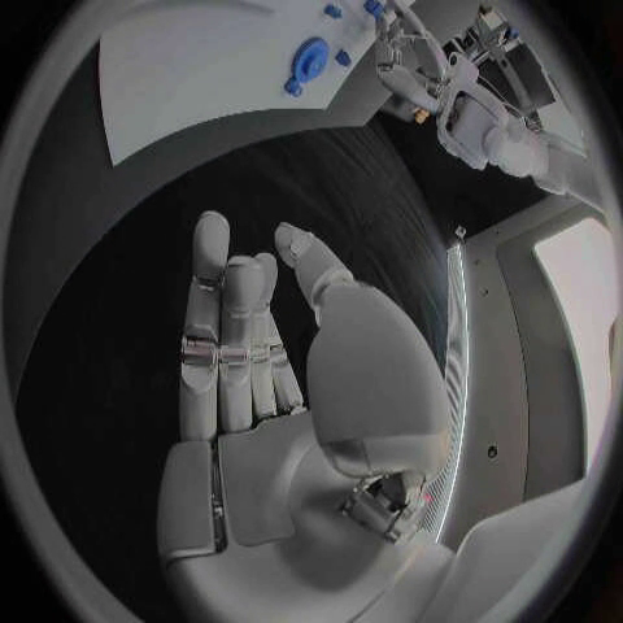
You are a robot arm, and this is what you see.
Looking at this photo, what's the depth of pixel (339, 157)?
approx. 101.1 cm
Looking at this photo, what's the depth of pixel (326, 142)?
approx. 97.5 cm
Looking at this photo, what's the depth of pixel (352, 131)?
approx. 125.3 cm
